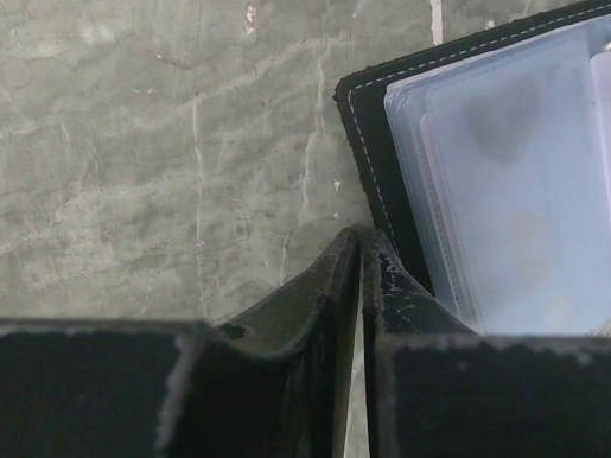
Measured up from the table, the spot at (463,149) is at 1.6 cm.
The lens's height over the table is 13.8 cm.
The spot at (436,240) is 1.7 cm above the table.
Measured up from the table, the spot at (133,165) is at 0.0 cm.
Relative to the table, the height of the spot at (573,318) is 1.6 cm.
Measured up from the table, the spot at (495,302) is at 1.9 cm.
